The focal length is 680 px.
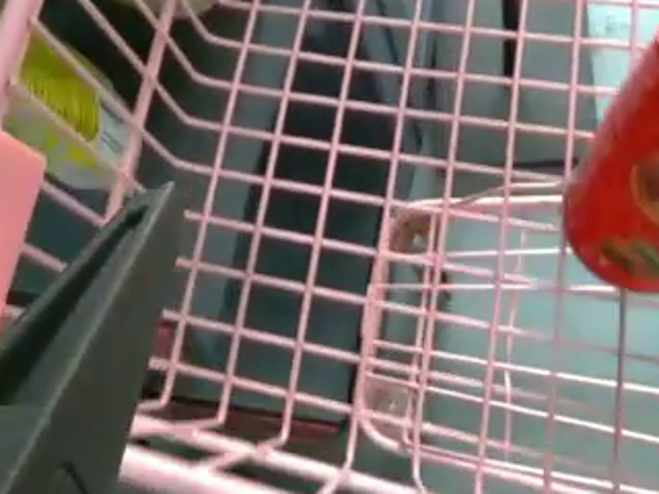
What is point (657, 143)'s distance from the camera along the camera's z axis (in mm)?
173

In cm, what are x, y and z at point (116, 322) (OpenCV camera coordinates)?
(-2.9, 1.0, 9.7)

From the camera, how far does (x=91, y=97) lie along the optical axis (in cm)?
39.1

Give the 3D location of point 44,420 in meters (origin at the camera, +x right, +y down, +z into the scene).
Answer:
(-0.031, 0.019, 0.077)

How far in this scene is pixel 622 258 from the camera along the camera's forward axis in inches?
9.13

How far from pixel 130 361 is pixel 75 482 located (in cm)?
2.2

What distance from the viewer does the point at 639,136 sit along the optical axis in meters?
0.180

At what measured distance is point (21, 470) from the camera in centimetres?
7.2

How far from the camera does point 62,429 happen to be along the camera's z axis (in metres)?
0.080

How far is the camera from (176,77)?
0.442 meters

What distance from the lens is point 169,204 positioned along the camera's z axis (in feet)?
0.390

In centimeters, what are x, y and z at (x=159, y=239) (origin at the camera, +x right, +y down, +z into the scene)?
(-2.7, -0.1, 11.3)

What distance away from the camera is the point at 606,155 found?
20.5 cm
